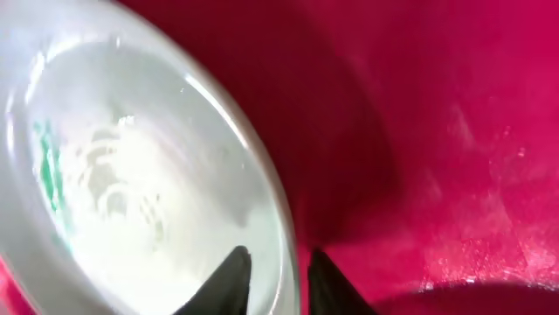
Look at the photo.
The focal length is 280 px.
Depth of the smeared plate near (131, 175) from the viewer? Answer in inches.
Approx. 5 inches
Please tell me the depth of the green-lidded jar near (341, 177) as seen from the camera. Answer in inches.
No green-lidded jar visible
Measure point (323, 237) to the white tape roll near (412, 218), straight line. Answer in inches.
Not in this picture
